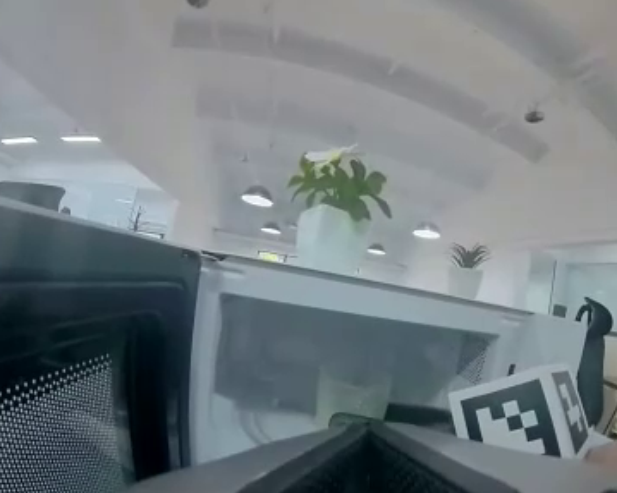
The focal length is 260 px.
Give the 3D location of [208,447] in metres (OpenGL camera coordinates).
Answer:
(-0.100, -0.177, -0.193)

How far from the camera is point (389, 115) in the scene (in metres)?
3.571

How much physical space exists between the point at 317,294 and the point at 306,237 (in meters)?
0.095

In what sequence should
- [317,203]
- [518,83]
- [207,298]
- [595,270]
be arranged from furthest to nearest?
[595,270], [518,83], [317,203], [207,298]

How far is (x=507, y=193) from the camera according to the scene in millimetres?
3886

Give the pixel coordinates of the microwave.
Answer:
(323, 347)

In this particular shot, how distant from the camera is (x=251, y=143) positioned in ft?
15.466

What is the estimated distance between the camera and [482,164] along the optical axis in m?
3.749

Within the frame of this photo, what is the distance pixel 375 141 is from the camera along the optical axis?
13.573 feet

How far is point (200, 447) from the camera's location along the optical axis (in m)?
0.186

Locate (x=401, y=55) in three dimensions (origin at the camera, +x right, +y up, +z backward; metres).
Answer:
(0.957, 2.256, -2.607)

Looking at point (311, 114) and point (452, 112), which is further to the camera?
point (311, 114)

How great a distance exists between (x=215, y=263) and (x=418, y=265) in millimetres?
5598

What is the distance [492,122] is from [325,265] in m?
4.078

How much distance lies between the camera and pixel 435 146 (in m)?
3.802

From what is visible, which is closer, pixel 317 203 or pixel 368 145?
pixel 317 203

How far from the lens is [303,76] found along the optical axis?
129.82 inches

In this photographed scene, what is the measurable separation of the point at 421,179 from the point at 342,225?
496.3 centimetres
